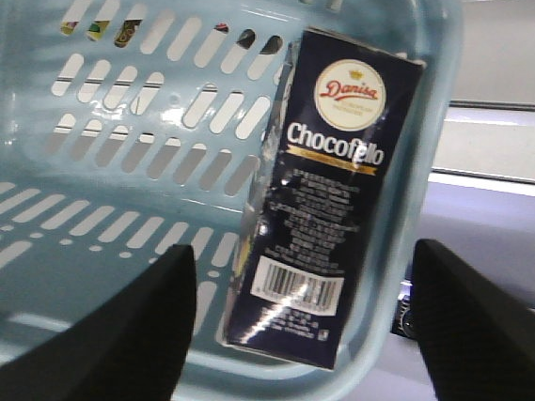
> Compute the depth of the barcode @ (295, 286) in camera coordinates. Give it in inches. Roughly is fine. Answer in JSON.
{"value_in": 6}
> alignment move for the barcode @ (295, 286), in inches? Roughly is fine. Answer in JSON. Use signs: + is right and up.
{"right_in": 0, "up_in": -1}
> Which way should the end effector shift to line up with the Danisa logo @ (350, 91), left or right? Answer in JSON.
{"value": "right"}
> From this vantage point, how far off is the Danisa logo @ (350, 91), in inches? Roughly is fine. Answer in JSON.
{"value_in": 5}
